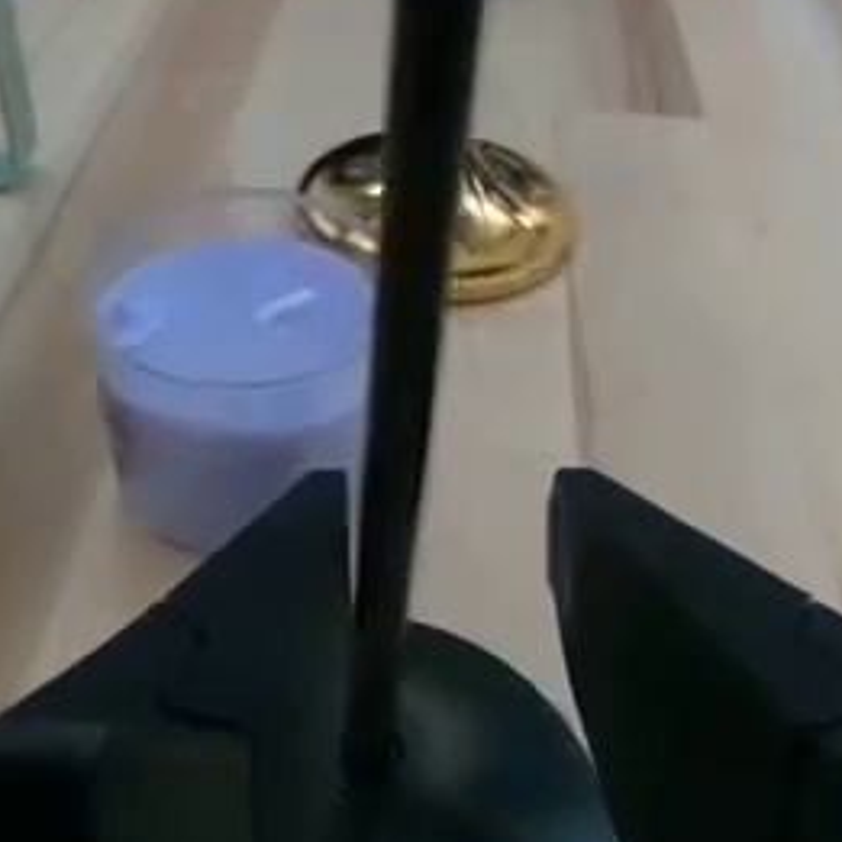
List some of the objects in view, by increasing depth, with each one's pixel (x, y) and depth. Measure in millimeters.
1. purple candle: [233, 369]; 171 mm
2. gold metal base: [514, 224]; 252 mm

